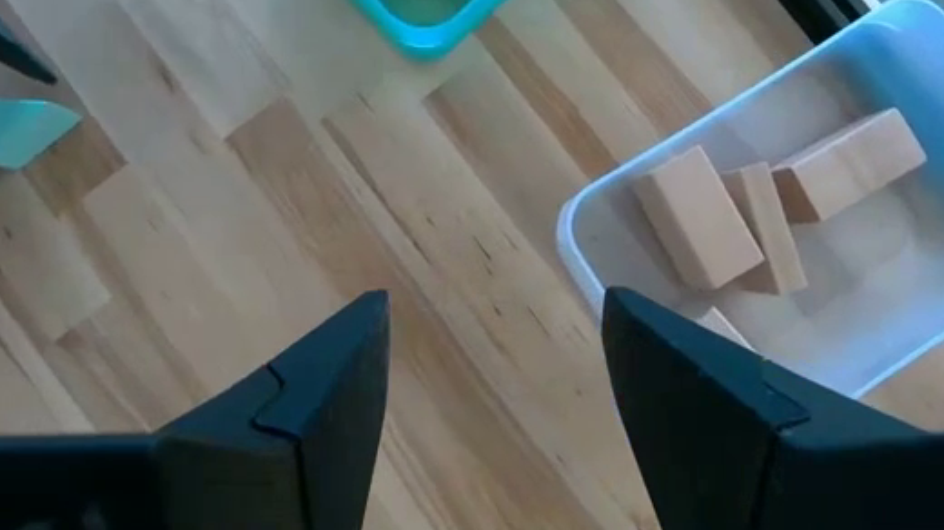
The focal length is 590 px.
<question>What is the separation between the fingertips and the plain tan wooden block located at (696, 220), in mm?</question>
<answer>189</answer>
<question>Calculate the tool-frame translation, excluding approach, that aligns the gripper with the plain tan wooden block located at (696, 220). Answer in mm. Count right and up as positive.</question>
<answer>102, -42</answer>
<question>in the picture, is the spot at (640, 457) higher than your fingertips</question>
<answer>no</answer>
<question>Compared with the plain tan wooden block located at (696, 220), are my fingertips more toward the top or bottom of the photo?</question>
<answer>bottom</answer>
